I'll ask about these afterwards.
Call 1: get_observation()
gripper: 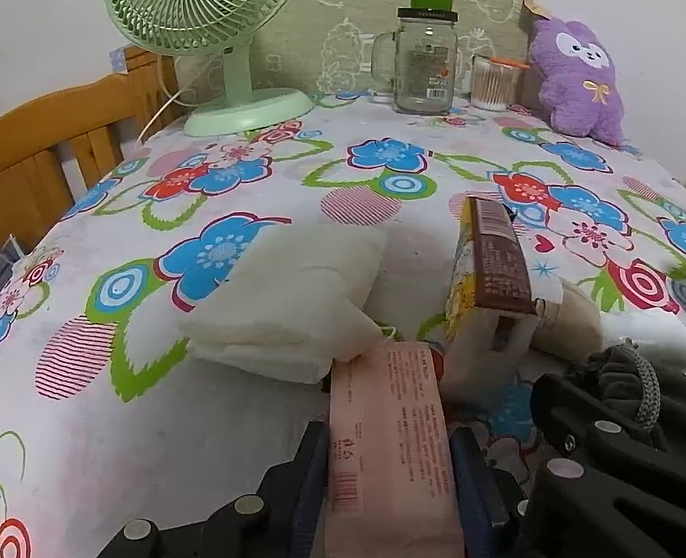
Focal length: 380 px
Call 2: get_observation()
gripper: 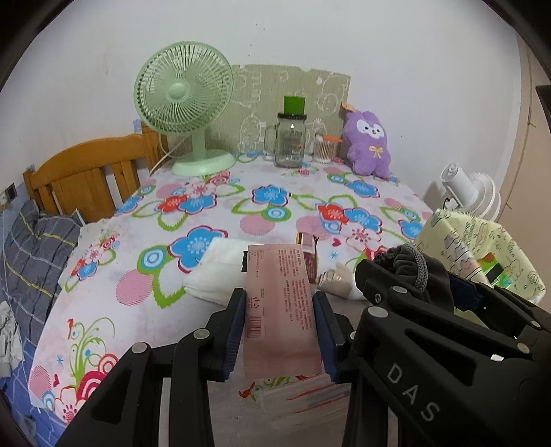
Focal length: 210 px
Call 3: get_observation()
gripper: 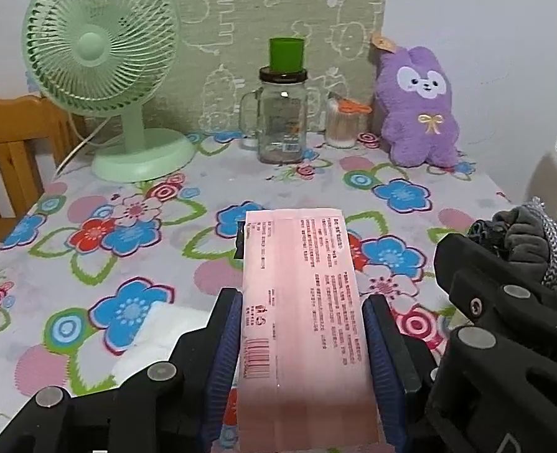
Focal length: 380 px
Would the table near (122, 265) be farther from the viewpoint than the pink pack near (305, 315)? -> Yes.
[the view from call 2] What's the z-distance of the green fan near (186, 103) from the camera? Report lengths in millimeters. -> 323 millimetres.
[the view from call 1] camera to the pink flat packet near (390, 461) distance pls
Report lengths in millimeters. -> 104 millimetres.
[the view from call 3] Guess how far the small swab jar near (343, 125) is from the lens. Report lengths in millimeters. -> 620 millimetres.
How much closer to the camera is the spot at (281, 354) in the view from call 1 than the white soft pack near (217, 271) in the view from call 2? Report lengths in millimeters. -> 83 millimetres.
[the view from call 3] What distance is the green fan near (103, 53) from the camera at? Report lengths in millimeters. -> 390 millimetres.
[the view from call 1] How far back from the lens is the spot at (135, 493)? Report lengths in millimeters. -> 110 millimetres.
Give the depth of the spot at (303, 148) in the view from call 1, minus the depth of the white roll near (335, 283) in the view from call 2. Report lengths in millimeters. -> 131 millimetres.
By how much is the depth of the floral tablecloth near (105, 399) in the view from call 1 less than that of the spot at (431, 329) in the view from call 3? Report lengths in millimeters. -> 177 millimetres.
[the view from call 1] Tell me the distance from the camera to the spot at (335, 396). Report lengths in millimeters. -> 128 millimetres.
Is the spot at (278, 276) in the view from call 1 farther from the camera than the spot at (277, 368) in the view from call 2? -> Yes.
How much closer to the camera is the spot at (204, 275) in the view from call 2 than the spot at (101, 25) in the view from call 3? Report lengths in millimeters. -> 161 millimetres.
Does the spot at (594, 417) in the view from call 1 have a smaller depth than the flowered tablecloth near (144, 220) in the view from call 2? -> Yes.
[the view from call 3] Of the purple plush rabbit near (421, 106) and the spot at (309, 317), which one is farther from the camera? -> The purple plush rabbit near (421, 106).
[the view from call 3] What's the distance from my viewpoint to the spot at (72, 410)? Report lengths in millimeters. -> 68 millimetres.
